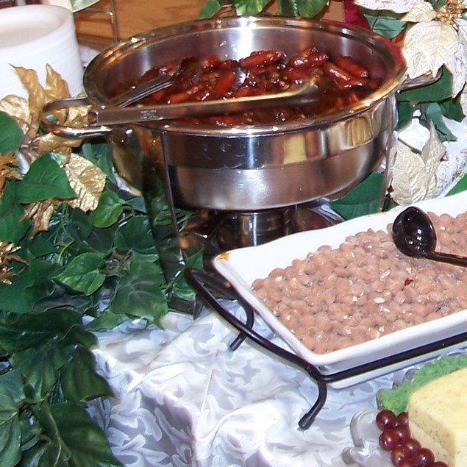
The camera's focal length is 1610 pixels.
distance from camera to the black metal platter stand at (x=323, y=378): 1.52 meters
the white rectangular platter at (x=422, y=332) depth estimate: 1.53 meters
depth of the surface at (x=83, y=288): 1.64 meters
